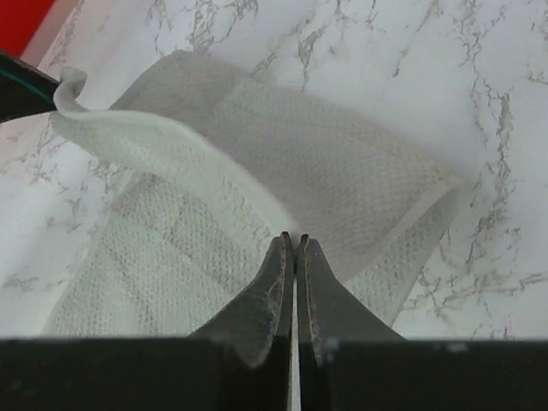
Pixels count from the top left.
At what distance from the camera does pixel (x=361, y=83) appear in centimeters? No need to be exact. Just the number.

33

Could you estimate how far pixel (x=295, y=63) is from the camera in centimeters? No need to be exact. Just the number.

36

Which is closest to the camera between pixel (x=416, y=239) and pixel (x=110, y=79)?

pixel (x=416, y=239)

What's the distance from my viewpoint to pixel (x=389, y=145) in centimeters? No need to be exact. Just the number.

30

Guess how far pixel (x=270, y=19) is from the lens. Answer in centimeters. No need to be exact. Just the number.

38

